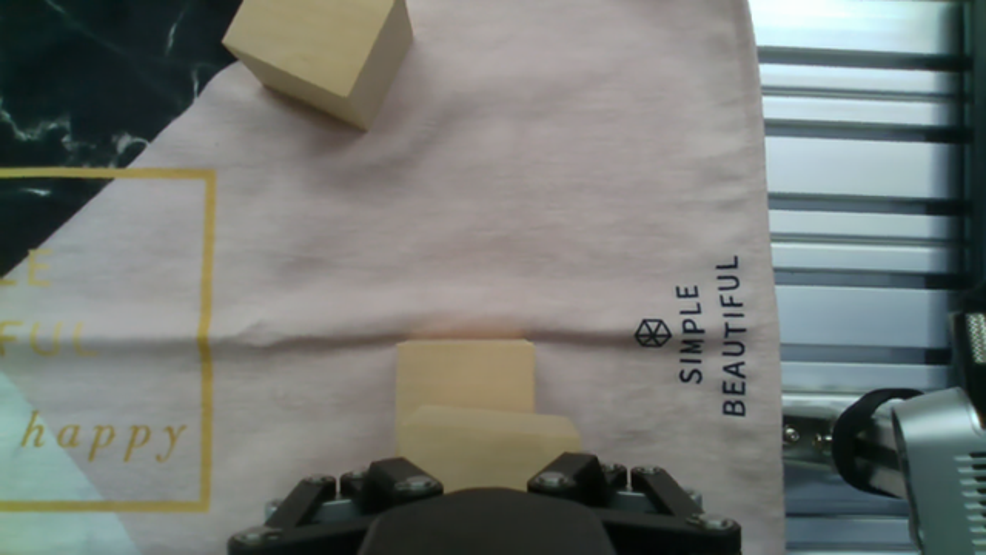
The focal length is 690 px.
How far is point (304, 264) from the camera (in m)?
0.358
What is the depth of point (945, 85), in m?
0.382
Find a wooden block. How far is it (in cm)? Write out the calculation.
Pixel: (470, 375)
Edges: (396, 383), (533, 381)
Apparent span = sqrt((533 - 396)^2 + (383 - 381)^2) = 137 px
Actual span ≈ 5.9 cm
Depth = focal length * actual span / apparent span = 690 * 5.9 / 137 = 29.7 cm
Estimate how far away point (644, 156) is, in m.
0.369
